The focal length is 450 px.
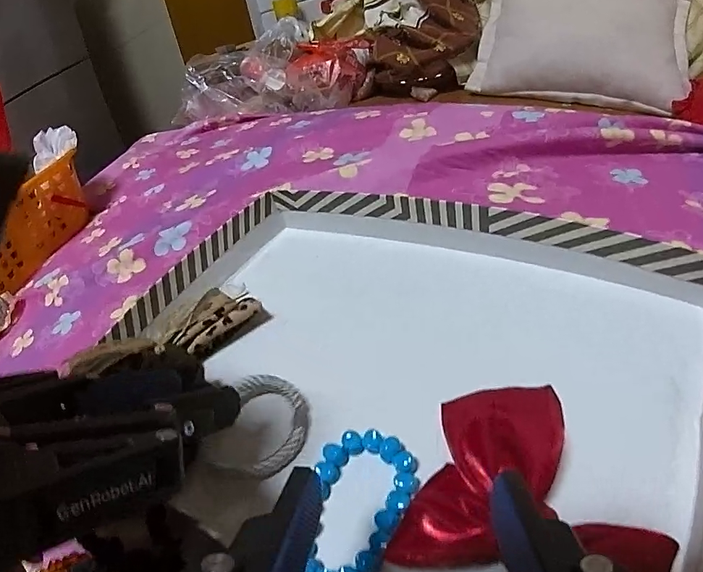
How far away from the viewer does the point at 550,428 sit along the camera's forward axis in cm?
13.7

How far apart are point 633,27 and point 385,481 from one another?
0.846 metres

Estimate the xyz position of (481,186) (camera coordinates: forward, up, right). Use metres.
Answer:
(0.363, 0.088, 0.109)

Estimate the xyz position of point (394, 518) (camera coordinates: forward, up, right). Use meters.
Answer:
(0.150, -0.087, 0.015)

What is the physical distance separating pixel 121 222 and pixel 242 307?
376 mm

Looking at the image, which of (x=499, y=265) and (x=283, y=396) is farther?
(x=499, y=265)

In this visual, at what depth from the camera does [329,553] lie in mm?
150

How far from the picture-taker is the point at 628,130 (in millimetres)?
362

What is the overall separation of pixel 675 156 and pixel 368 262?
35.1 cm

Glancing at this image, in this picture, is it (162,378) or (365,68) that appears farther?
(365,68)

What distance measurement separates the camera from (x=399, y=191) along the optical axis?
370 millimetres

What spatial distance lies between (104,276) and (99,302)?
37 millimetres

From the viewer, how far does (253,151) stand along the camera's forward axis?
1.987 feet

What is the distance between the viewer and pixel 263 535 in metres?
0.080

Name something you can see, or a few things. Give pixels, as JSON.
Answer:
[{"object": "red bow", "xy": [494, 472]}]

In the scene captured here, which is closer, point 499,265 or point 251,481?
point 251,481

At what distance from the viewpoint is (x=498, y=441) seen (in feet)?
0.463

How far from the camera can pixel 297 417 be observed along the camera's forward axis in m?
0.203
